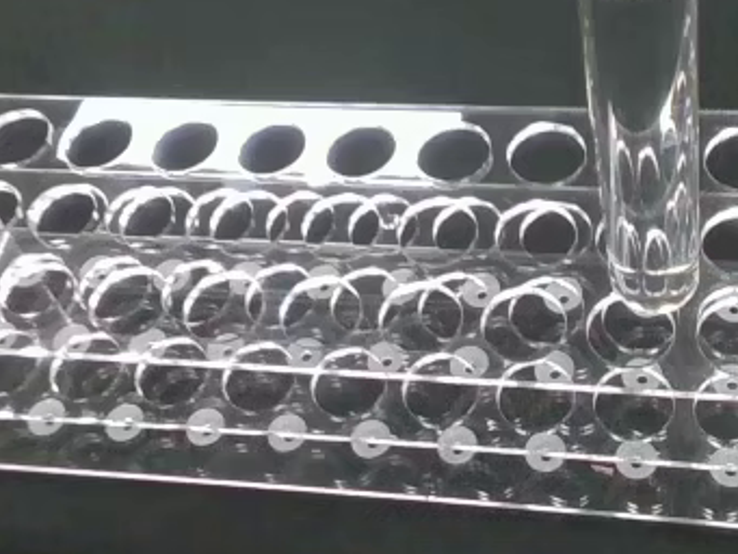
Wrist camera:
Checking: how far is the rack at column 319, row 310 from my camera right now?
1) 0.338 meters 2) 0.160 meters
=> 1
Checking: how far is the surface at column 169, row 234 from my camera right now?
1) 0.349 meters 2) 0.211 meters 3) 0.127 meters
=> 1
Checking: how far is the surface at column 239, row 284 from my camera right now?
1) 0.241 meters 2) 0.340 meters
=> 2
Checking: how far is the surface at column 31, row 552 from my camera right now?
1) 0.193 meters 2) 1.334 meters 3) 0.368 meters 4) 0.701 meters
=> 3
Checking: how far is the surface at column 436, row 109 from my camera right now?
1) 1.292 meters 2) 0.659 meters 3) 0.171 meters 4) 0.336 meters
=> 4
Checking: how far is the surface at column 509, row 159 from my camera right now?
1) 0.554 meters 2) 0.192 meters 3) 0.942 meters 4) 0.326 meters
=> 4
